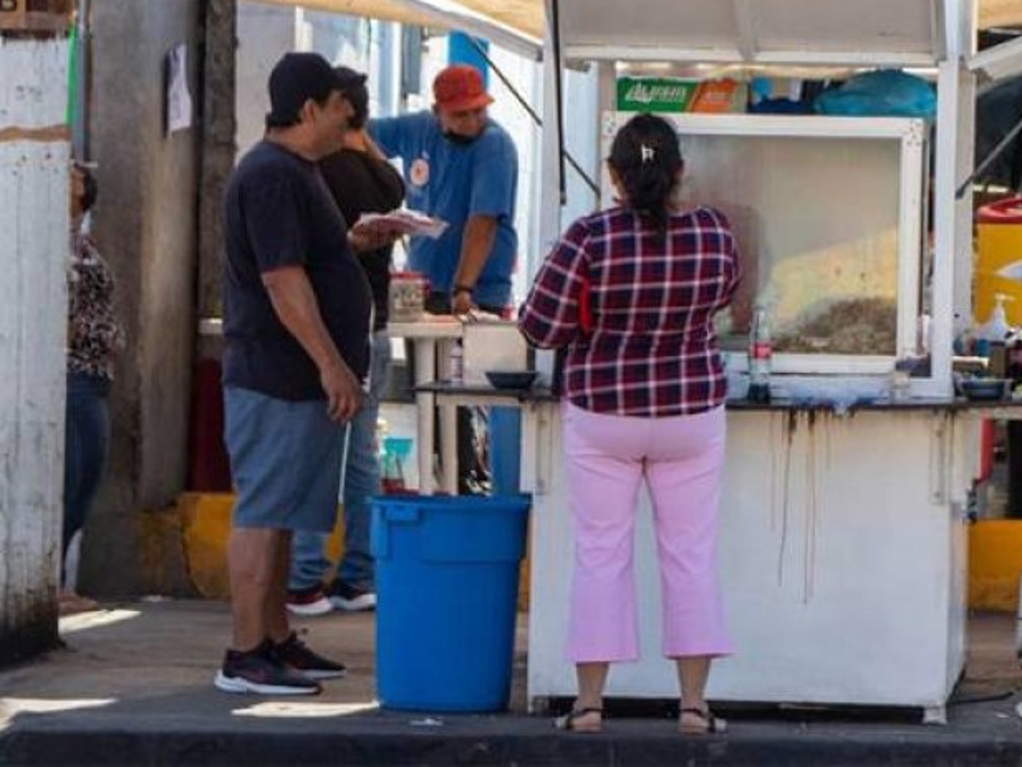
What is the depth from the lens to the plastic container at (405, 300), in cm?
2237.5
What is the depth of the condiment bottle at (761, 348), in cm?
1748.4
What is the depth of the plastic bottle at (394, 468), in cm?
2461.7
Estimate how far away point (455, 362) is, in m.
18.50
